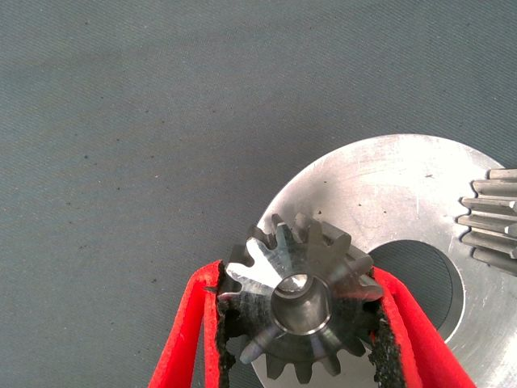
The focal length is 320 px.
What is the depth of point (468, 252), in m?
0.13
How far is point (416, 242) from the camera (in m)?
0.14
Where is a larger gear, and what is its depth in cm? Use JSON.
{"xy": [295, 309], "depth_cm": 7.9}
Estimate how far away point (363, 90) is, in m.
0.14
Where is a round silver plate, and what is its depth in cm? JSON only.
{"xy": [386, 189], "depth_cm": 13.0}
